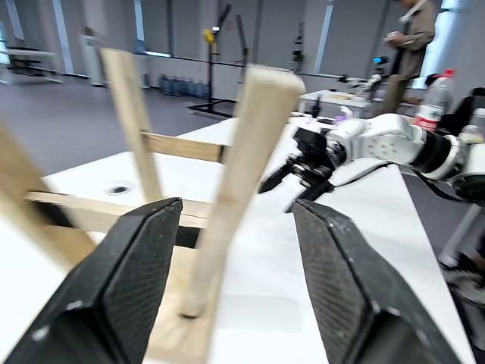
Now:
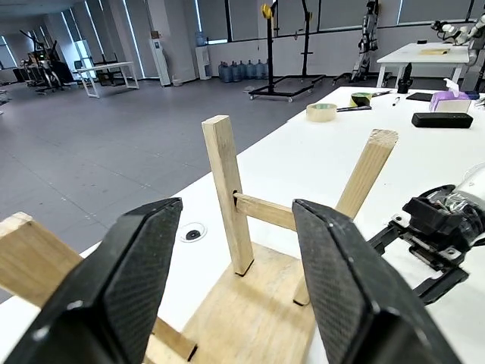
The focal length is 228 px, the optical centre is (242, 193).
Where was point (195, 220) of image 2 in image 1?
[123, 179]
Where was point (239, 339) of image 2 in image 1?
hidden
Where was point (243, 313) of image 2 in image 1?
hidden
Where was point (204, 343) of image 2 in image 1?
hidden
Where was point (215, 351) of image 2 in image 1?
hidden
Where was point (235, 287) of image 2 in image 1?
hidden
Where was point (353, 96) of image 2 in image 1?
hidden
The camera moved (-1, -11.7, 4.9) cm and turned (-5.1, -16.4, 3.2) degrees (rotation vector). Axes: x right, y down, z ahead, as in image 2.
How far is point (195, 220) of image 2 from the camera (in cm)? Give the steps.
Same point in image 1: (123, 179)
Lens distortion: small
With the camera's turn undone = (123, 179) rotated by (5.1, 16.4, -3.2) degrees = (195, 165)
Disparity in y = 165 - 220 = -55 px
Pixels from centre = 165 - 193 = -28 px
Depth = (focal length × move down - pixels from centre × move ahead) / disparity = (228 × (-11.7) - (-28) × 4.9) / (-55) = (-2667.6 - (-137.2)) / (-55) = -2530.4 / (-55) = 46.0 cm
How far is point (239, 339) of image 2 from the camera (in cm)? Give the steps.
Same point in image 1: hidden, so can't triangulate
Estimated depth ≈ 25.9 cm
